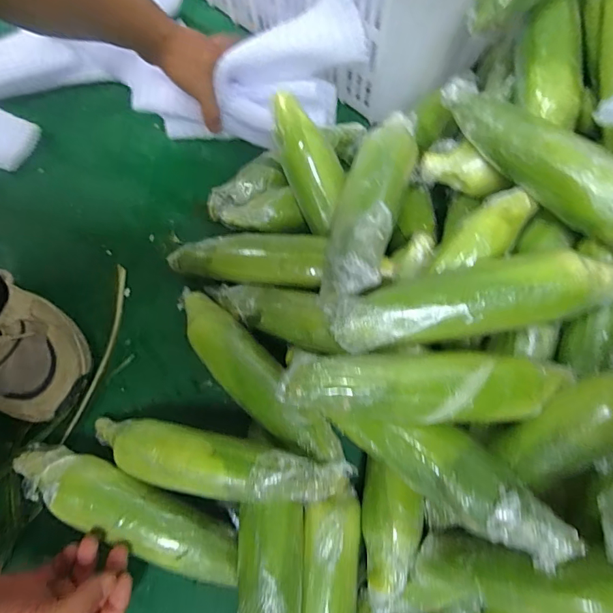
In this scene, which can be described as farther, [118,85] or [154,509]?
[118,85]

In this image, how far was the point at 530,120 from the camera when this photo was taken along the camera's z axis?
1.209 ft

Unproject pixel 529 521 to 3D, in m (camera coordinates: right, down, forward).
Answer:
(0.154, 0.148, 0.296)

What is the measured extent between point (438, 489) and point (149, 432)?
0.258 meters

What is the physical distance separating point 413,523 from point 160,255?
399 mm

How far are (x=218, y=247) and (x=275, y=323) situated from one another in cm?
11.1

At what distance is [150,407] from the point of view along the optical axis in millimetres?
459

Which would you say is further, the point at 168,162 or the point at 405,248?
the point at 168,162

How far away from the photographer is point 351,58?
1.597ft

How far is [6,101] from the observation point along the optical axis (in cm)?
58.5

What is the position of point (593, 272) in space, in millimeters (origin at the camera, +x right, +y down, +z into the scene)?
(212, -25, 317)

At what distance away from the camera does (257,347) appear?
1.399ft

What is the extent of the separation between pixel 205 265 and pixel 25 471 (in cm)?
25.7

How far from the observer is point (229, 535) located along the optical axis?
15.45 inches

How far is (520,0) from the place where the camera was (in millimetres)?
383

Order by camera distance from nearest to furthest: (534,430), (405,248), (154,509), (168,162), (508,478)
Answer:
1. (508,478)
2. (534,430)
3. (154,509)
4. (405,248)
5. (168,162)

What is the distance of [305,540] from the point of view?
37.5 cm

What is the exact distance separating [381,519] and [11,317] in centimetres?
39.7

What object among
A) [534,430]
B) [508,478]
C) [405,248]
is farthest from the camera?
[405,248]

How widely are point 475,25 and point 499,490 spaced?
411 mm

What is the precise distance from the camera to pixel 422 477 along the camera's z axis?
33.3 centimetres

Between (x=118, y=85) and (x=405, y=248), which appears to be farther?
(x=118, y=85)

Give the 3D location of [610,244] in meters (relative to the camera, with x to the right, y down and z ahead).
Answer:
(0.240, -0.049, 0.339)
